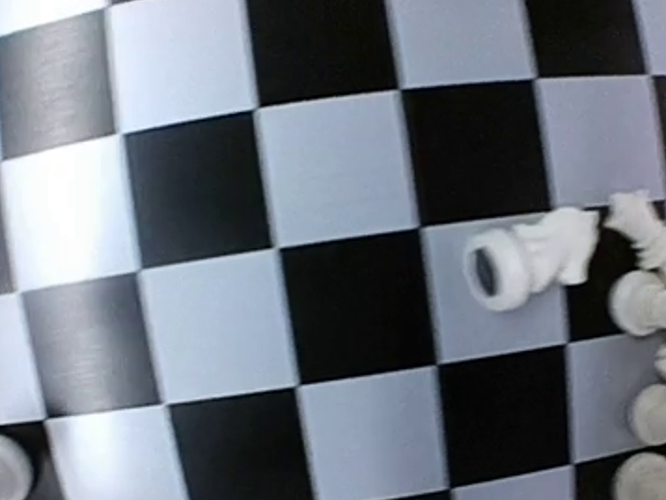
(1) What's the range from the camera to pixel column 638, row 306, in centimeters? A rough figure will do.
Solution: 14 centimeters
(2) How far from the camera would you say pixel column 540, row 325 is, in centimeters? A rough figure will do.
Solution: 14 centimeters
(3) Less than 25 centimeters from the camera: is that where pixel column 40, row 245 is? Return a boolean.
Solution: true
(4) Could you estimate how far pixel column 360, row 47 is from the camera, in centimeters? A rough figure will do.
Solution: 14 centimeters
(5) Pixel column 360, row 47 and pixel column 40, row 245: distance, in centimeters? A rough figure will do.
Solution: 9 centimeters
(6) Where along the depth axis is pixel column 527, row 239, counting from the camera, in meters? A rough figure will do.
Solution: 0.13 meters
